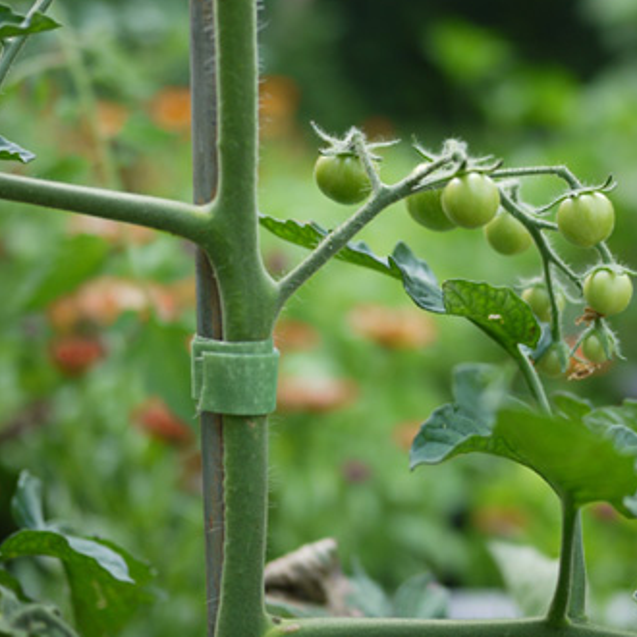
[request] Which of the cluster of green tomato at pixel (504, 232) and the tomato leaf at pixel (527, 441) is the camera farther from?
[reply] the cluster of green tomato
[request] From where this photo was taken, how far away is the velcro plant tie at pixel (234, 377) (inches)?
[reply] roughly 13.0 inches
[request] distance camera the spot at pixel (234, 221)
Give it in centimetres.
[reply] roughly 32.6 centimetres
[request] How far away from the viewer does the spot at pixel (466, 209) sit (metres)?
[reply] roughly 0.327 metres
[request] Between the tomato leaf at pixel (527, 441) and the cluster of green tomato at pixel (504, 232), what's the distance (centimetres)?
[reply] roughly 8.4 centimetres
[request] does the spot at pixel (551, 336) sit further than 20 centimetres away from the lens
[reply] yes
